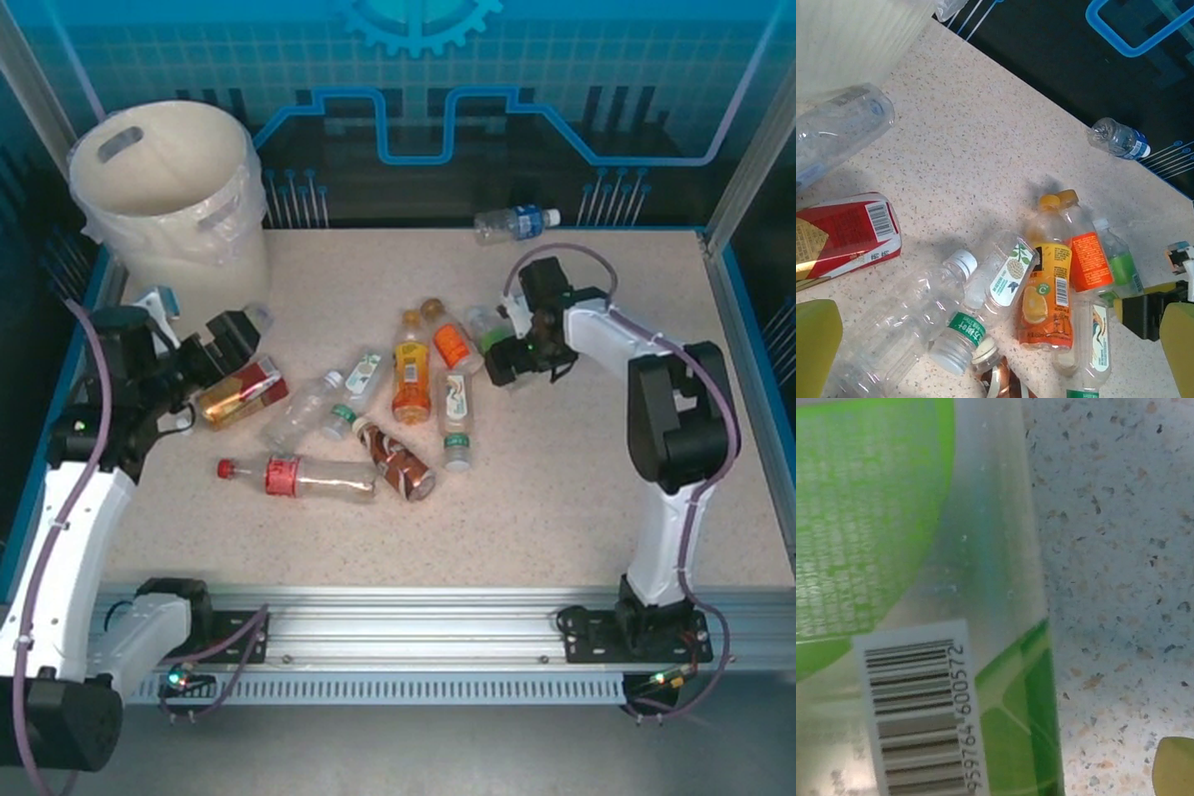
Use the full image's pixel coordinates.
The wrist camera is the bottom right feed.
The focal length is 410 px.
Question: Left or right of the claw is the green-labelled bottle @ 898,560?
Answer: Left.

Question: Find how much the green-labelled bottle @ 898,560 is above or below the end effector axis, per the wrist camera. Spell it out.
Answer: Five centimetres up.

